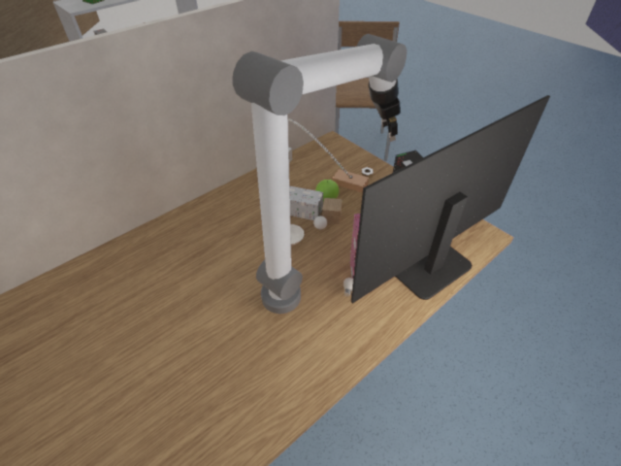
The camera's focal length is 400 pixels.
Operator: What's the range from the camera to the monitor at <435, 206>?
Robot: 0.98 m
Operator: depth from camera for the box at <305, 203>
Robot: 1.30 m
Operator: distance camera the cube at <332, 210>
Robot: 1.29 m
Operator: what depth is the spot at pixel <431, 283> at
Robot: 1.14 m
